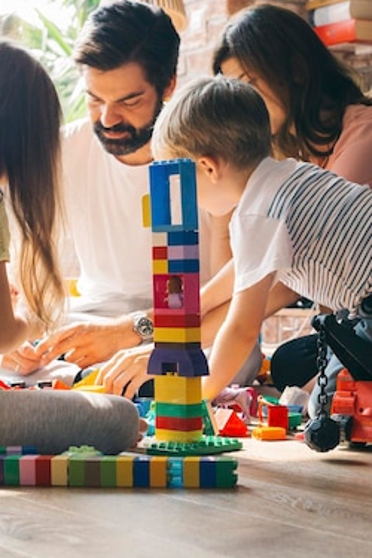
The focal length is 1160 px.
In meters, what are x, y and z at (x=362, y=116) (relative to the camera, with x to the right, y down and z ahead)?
(0.37, -0.34, 2.46)

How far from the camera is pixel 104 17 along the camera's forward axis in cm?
268

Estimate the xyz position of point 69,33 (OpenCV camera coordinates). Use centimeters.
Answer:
(-40, -84, 401)

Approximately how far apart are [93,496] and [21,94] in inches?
29.1

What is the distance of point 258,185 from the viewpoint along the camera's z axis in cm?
207

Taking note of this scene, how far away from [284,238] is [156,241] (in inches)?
9.3

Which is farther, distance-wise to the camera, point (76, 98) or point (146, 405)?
point (76, 98)

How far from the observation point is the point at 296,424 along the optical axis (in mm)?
2379

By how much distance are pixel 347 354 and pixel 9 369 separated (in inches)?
35.2

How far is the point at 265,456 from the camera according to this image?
6.62 feet

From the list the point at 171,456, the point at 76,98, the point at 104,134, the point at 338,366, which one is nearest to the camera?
the point at 171,456

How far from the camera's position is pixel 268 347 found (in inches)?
150

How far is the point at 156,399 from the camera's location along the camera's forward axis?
6.34 ft

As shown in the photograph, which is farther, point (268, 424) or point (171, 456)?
point (268, 424)

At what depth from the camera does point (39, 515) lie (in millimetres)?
1473

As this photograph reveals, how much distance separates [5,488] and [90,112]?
4.35 feet

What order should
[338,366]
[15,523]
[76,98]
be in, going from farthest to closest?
[76,98] > [338,366] > [15,523]

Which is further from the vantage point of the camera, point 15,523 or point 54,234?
point 54,234

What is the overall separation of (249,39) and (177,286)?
2.34 ft

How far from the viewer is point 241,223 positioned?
205 cm

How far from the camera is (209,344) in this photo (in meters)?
2.63

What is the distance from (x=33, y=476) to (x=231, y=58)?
1.10m

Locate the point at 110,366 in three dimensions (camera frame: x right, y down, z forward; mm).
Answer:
(-150, 175, 2320)
